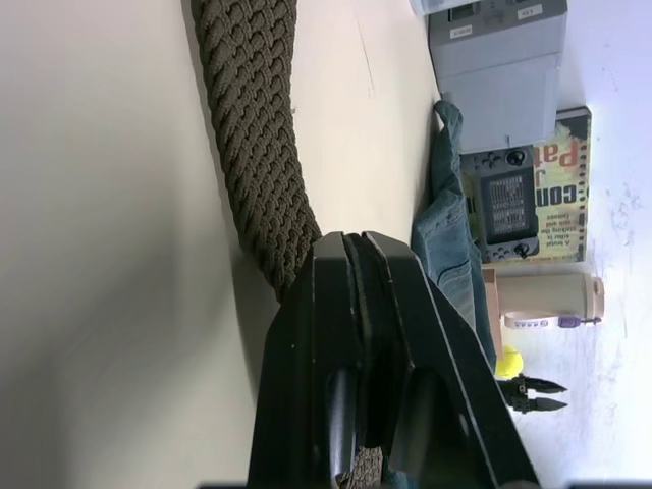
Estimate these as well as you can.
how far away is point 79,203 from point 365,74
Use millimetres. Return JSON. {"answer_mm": 188}
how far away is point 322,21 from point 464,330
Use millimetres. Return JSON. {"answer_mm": 154}
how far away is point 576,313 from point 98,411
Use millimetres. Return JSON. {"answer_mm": 843}
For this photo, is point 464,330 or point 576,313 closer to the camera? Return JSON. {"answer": "point 464,330"}
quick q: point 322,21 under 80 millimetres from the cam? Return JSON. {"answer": false}
